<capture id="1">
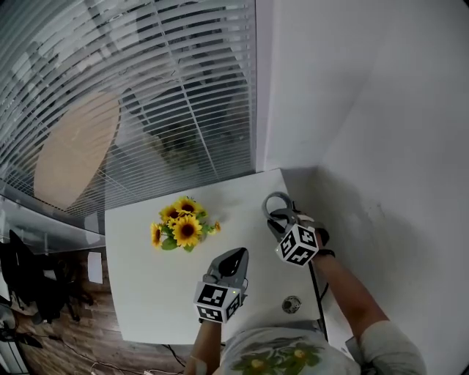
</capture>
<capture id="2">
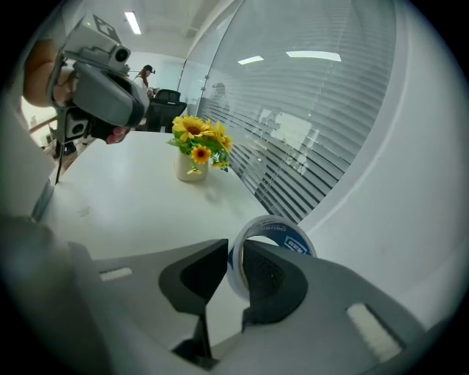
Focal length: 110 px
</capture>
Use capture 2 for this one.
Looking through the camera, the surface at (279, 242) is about twelve centimetres away.
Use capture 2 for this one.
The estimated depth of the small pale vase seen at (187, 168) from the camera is twenty-seven centimetres.
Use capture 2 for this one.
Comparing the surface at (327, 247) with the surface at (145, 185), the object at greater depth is the surface at (145, 185).
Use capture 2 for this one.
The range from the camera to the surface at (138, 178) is twenty-four centimetres.
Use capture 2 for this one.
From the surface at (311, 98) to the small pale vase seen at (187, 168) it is thirty-eight centimetres.
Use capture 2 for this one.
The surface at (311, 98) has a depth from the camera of twenty-one centimetres.
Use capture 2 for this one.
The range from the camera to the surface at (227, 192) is thirty-three centimetres.
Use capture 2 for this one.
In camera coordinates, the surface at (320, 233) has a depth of twenty centimetres.
